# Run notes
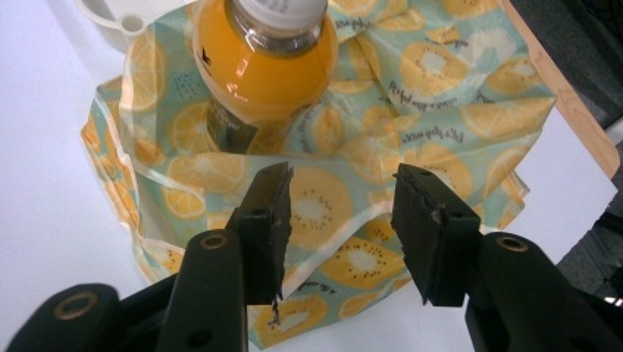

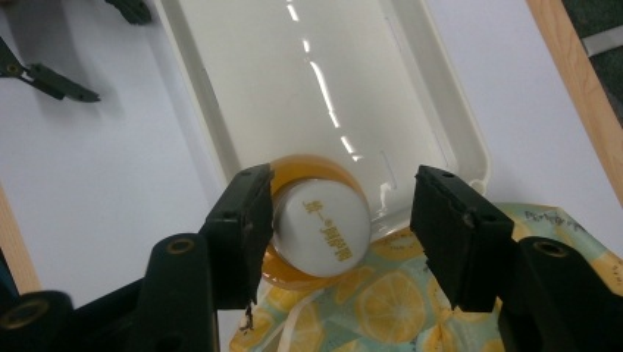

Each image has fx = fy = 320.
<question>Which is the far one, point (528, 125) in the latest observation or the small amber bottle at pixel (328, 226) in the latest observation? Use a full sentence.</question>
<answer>Between point (528, 125) in the latest observation and the small amber bottle at pixel (328, 226) in the latest observation, the more distant from the lens is point (528, 125) in the latest observation.</answer>
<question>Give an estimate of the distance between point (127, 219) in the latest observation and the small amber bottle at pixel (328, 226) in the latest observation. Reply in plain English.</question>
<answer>Straight-line distance, point (127, 219) in the latest observation to the small amber bottle at pixel (328, 226) in the latest observation: 19.8 centimeters.</answer>
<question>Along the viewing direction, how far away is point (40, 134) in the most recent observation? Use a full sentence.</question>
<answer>In camera coordinates, point (40, 134) in the most recent observation has a depth of 23.5 centimeters.</answer>
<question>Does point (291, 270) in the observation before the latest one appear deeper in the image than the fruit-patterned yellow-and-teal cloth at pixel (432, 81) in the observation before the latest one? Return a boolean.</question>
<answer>false</answer>
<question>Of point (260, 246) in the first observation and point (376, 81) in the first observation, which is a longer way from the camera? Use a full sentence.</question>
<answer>Comparing point (260, 246) in the first observation with point (376, 81) in the first observation, the object at greater depth is point (376, 81) in the first observation.</answer>
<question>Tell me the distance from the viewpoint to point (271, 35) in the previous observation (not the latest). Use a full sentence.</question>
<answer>Point (271, 35) in the previous observation (not the latest) has a depth from the camera of 10.6 centimeters.</answer>
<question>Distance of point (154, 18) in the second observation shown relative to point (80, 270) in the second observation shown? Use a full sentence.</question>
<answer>The distance of point (80, 270) in the second observation shown from point (154, 18) in the second observation shown is about 20.4 centimeters.</answer>
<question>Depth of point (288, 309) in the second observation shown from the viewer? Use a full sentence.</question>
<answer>From the look of it, point (288, 309) in the second observation shown is 23.1 centimeters from the camera.</answer>
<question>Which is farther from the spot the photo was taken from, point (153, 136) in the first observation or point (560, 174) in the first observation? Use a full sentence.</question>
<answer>Between point (153, 136) in the first observation and point (560, 174) in the first observation, the one lying at greater depth is point (560, 174) in the first observation.</answer>
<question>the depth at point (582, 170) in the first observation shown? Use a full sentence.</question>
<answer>The camera depth at point (582, 170) in the first observation shown is 32.3 centimeters.</answer>
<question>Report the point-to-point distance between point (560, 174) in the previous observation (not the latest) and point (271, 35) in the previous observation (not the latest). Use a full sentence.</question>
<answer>A string stretched from point (560, 174) in the previous observation (not the latest) to point (271, 35) in the previous observation (not the latest) would measure 33.9 centimeters.</answer>
